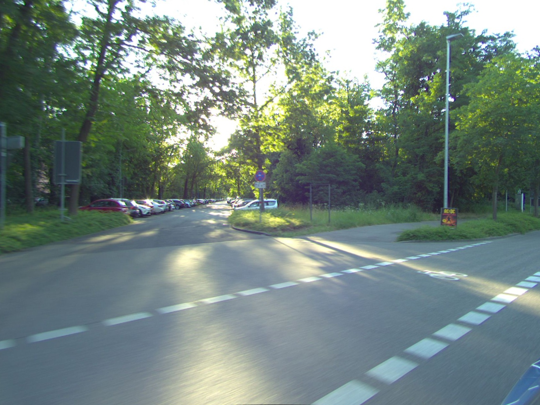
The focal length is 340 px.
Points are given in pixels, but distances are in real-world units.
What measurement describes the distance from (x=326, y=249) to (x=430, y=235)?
212 inches

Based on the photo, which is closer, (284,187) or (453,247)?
(453,247)

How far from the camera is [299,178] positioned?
32947 millimetres

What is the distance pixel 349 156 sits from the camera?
3144cm

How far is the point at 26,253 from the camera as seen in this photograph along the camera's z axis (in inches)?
388

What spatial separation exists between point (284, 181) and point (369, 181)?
31.1 ft

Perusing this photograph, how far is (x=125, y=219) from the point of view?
22.4 metres

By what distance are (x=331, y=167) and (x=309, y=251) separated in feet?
67.6

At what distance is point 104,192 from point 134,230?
22.8 m

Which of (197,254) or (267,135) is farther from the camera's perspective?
(267,135)

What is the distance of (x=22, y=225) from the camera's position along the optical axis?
12465mm

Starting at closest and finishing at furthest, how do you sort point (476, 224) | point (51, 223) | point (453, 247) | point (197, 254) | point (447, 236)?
point (197, 254)
point (453, 247)
point (447, 236)
point (51, 223)
point (476, 224)

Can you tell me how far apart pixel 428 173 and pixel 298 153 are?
15.5 meters

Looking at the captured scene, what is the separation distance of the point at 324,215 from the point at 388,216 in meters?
4.39

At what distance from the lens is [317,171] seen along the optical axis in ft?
95.0

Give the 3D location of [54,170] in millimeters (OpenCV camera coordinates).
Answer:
(-10419, -1477, 16313)

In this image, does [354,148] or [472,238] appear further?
[354,148]

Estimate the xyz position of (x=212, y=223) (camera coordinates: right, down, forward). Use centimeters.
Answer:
(-392, 138, 2301)

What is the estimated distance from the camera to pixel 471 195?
38574mm

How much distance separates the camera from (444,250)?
10433mm

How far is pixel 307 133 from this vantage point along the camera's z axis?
34.1 metres

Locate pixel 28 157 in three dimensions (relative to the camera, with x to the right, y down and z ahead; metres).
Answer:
(-17.43, -3.16, 24.34)

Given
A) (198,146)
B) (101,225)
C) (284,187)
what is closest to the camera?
(101,225)
